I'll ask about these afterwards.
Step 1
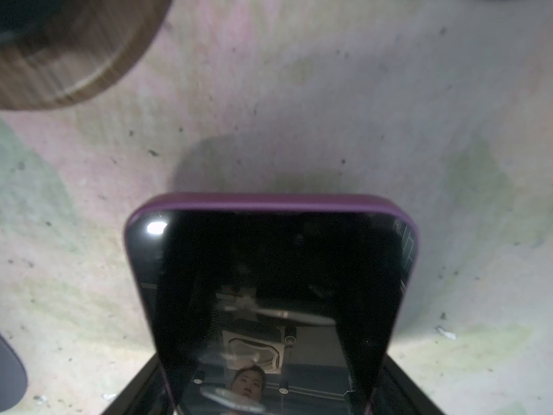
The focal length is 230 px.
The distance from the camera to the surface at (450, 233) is 8 cm.
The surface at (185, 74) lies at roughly 6 cm from the camera.
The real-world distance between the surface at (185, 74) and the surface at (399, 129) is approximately 6 cm.
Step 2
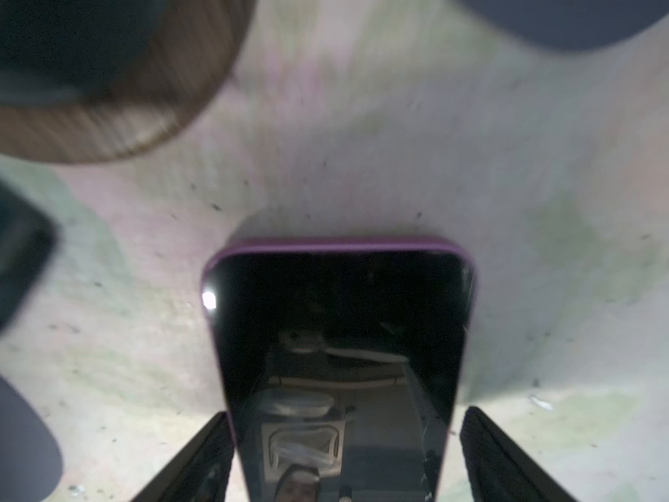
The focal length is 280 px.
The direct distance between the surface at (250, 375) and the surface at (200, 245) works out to 4 cm.
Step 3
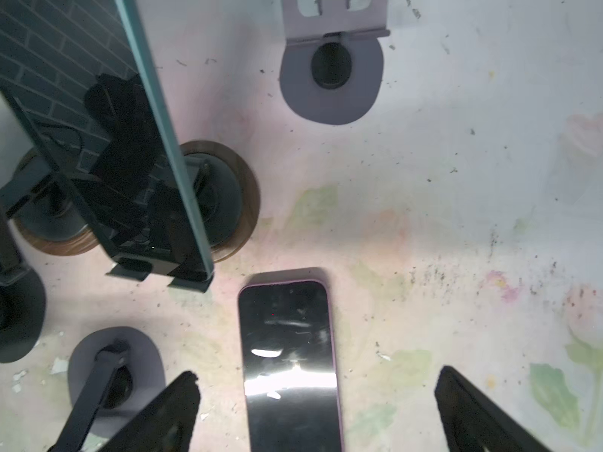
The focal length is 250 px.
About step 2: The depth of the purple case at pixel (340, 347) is 8 cm.
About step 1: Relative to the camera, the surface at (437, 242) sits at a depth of 8 cm.
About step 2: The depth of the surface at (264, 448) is 9 cm.
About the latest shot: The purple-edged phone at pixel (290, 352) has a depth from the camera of 19 cm.
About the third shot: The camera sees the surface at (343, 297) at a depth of 20 cm.
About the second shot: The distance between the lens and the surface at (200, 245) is 8 cm.
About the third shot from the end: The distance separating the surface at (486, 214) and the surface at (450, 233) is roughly 1 cm.
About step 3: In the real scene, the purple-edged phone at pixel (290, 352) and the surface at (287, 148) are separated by 15 cm, point to point.
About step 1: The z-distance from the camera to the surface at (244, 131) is 6 cm.
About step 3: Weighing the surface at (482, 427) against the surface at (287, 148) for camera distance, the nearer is the surface at (482, 427).
